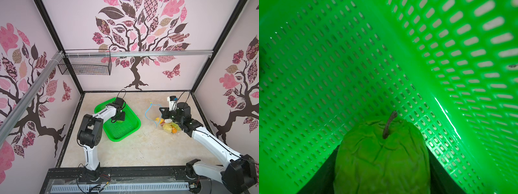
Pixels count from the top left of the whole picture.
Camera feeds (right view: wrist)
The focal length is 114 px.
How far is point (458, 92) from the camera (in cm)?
9.5
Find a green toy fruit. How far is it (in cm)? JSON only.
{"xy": [381, 159], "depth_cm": 6.1}
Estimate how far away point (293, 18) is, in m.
0.11
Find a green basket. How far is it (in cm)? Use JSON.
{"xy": [444, 42], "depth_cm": 7.6}
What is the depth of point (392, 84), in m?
0.12
